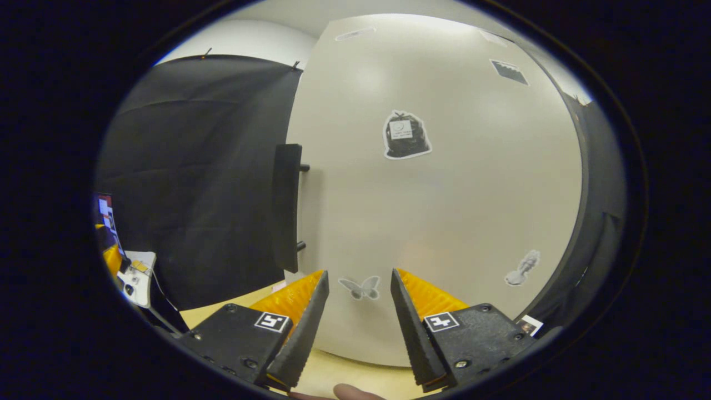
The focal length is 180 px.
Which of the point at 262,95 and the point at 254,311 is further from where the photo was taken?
the point at 262,95

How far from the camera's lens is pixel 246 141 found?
2.240 ft

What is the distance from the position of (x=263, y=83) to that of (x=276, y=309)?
114.7cm

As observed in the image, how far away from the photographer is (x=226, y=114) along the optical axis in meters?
0.632

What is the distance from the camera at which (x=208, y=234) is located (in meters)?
0.654

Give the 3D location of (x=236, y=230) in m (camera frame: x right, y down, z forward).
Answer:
(-0.532, 0.132, 0.668)

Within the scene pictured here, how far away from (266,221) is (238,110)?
662 millimetres

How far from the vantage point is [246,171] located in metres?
0.700

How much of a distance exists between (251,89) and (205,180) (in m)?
0.585

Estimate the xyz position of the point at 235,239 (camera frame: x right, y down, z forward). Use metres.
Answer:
(-0.544, 0.180, 0.667)

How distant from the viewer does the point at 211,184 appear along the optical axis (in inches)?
25.65

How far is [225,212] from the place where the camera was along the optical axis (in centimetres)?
65.7

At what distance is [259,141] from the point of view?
2.424ft

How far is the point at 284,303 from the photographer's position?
0.090 m

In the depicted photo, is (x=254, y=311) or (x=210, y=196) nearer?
(x=254, y=311)

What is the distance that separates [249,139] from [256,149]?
69 mm

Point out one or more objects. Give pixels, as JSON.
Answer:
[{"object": "cabinet door", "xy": [461, 211]}, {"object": "bin-bag sticker", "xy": [406, 134]}, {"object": "butterfly sticker", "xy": [359, 287]}, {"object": "handle", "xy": [286, 208]}]
